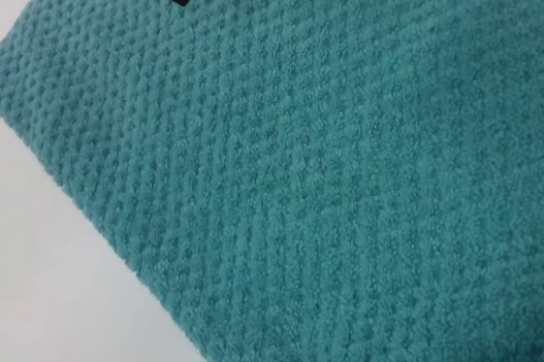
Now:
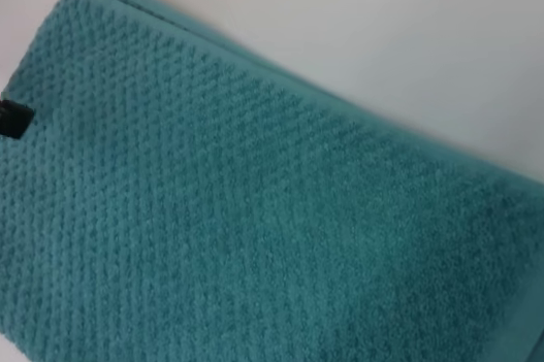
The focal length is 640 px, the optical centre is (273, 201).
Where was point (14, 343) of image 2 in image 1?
[72, 197]
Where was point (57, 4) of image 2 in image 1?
out of view
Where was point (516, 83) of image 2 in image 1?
out of view
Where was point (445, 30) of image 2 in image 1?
out of view
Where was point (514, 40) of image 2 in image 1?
out of view
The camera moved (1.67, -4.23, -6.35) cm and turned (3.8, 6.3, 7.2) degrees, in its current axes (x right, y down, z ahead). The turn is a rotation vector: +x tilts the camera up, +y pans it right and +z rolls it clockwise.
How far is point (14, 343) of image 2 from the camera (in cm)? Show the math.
Match in image 1: (72, 197)
Lens distortion: small
Without the rotation = (72, 197) rotated by (-3.8, -6.3, -7.2) degrees = (-5, 271)
Disparity in y = 271 - 343 = -72 px
Pixels from centre = 271 - 201 = 70 px
Depth = (focal length * move down - pixels from centre * move ahead) / disparity = (640 * (-4.23) - 70 * (-6.35)) / (-72) = (-2707.2 - (-444.5)) / (-72) = -2262.7 / (-72) = 31.4 cm
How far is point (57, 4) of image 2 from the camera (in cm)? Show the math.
Match in image 1: out of view, so can't triangulate
Estimated depth: about 33.3 cm
